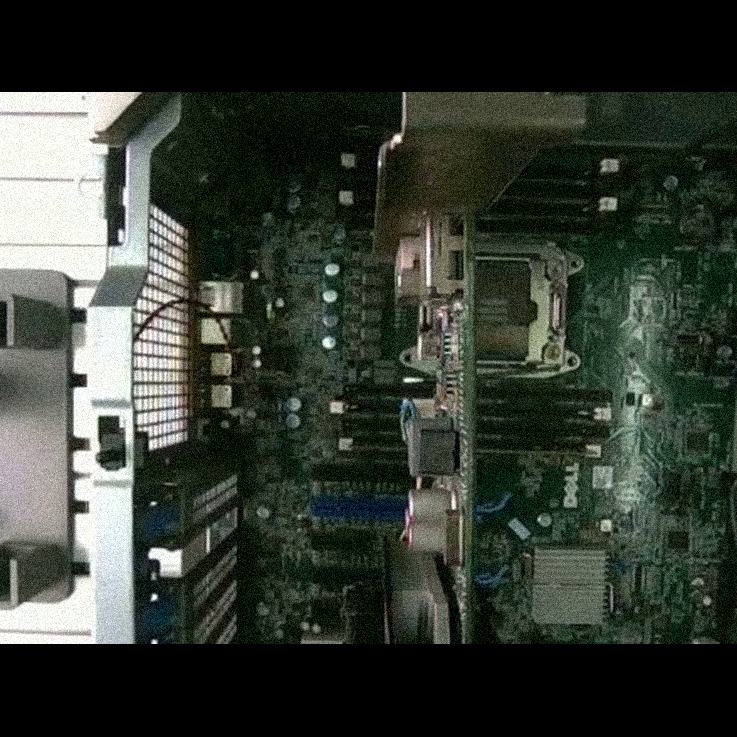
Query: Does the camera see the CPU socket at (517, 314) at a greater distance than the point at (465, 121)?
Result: Yes
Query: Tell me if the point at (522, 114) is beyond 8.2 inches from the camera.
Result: No
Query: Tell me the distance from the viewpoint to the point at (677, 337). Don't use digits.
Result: Fourteen inches
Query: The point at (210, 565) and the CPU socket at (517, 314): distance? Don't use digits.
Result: Eight inches
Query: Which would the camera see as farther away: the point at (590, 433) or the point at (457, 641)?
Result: The point at (590, 433)
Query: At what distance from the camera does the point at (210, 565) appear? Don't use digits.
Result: Thirteen inches
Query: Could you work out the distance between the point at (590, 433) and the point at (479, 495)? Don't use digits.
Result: Three inches
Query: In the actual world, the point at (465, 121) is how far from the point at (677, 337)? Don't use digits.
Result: Thirteen inches
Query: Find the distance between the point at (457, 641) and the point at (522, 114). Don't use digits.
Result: Three inches
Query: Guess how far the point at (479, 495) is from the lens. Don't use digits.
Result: Fifteen inches
